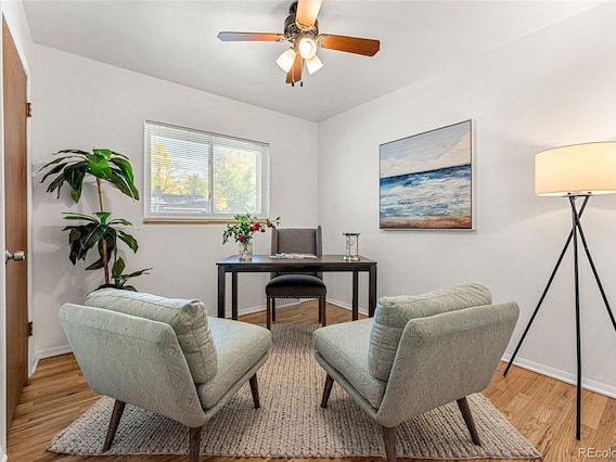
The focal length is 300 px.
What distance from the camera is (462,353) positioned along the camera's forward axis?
1.21 m

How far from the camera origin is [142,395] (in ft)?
3.95

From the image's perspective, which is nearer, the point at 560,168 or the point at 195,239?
the point at 560,168

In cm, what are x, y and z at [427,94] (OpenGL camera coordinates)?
(117, 133, -295)

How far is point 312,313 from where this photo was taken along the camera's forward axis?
3569 mm

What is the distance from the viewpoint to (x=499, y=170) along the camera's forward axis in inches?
97.5

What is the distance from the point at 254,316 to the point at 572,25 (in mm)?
3739

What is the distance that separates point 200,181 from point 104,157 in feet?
3.71

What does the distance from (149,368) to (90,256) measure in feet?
6.53

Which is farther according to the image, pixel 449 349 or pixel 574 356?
pixel 574 356

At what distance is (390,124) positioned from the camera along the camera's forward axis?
3.31 metres

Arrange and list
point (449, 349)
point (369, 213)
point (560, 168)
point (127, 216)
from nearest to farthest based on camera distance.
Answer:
point (449, 349), point (560, 168), point (127, 216), point (369, 213)

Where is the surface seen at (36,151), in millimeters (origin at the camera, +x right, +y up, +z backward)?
(-2161, 634, -2323)

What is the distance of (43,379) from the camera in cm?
205

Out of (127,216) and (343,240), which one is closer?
(127,216)

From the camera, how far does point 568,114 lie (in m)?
2.12

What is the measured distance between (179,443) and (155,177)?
2409 mm

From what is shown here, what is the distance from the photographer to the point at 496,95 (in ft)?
8.14

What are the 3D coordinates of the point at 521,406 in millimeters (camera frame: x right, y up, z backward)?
(1290, -1062, -1839)

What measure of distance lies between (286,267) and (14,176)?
181 cm

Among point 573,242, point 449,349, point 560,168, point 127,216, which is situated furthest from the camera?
point 127,216

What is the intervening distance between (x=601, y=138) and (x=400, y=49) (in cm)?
153

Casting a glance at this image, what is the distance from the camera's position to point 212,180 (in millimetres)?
3403
